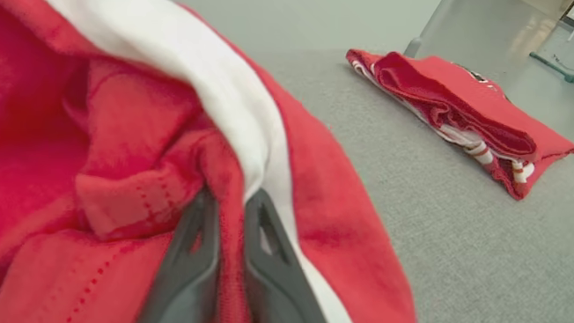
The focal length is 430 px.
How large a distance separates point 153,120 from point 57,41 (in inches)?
1.17

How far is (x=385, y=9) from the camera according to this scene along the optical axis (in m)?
0.982

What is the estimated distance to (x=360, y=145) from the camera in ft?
1.133

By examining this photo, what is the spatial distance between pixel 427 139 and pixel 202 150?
1.086ft

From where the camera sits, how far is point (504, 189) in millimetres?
383

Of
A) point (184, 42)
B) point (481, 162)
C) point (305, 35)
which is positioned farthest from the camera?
point (305, 35)

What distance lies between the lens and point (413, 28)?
1100 mm

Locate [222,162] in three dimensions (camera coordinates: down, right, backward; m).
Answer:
(0.000, -0.015, -0.100)

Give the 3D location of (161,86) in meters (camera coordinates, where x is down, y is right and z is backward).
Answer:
(-0.019, -0.031, -0.105)

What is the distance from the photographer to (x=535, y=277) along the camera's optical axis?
0.304 metres

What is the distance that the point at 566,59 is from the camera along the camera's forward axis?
2715 mm

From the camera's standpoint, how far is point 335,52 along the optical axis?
0.517 meters

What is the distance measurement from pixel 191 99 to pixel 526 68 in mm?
2613

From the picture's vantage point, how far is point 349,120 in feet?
1.228

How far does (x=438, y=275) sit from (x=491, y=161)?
159 mm

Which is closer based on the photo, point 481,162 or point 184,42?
point 184,42

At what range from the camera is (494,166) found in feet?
1.259

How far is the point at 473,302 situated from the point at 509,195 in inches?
5.86

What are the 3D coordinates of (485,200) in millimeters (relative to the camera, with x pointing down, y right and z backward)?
(30, 151, -356)

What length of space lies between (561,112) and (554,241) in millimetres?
1935

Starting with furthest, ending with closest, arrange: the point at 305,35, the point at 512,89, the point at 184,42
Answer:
1. the point at 512,89
2. the point at 305,35
3. the point at 184,42
